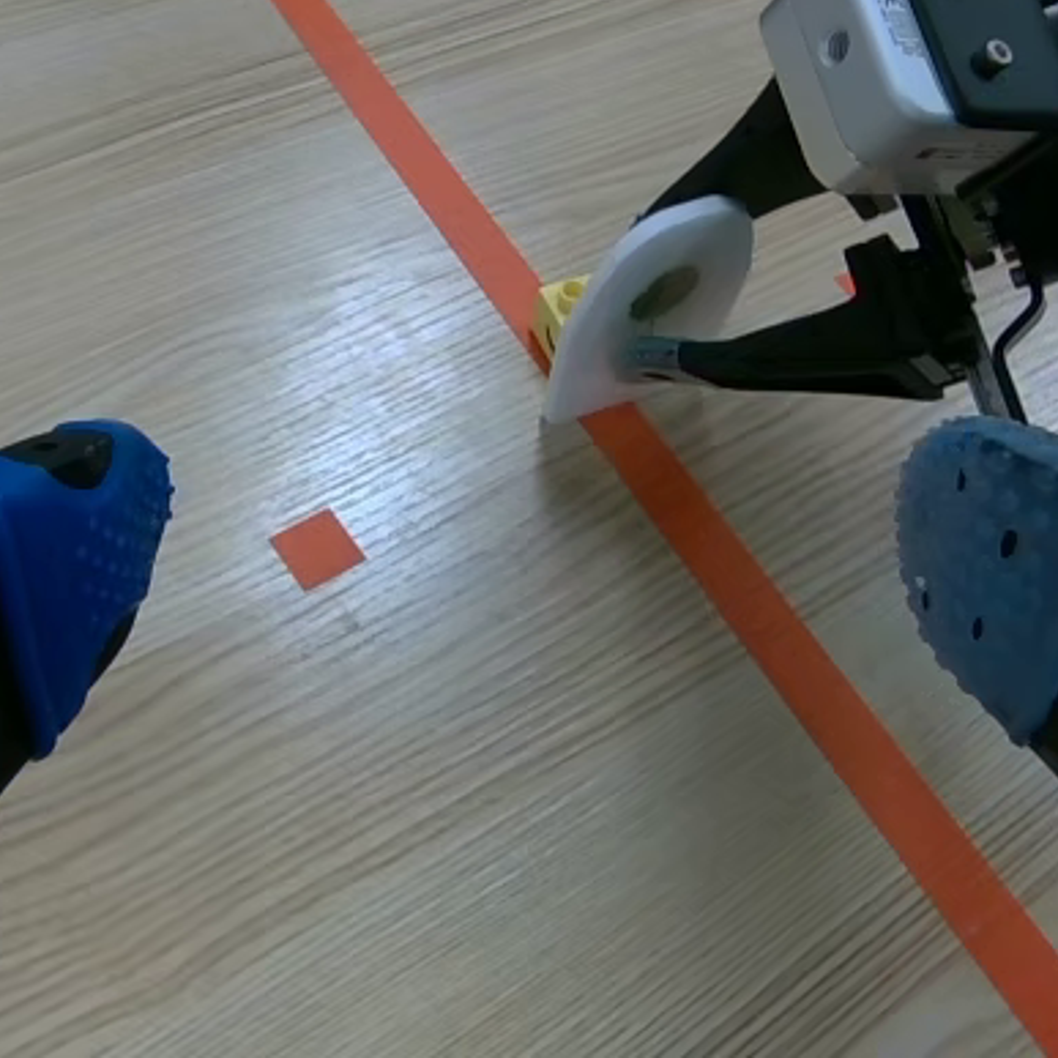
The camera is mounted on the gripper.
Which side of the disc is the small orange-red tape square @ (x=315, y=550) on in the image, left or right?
left
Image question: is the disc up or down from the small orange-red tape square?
up
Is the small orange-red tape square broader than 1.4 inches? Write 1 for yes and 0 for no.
0
